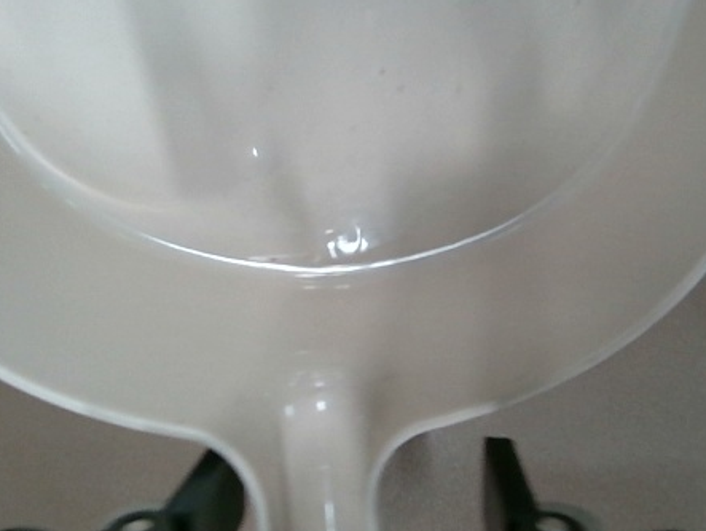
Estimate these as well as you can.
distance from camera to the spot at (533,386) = 13.6 cm.
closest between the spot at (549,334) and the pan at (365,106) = The spot at (549,334).
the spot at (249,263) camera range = 18.9 cm.
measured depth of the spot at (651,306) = 12.8 cm.
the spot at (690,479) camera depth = 21.6 cm.
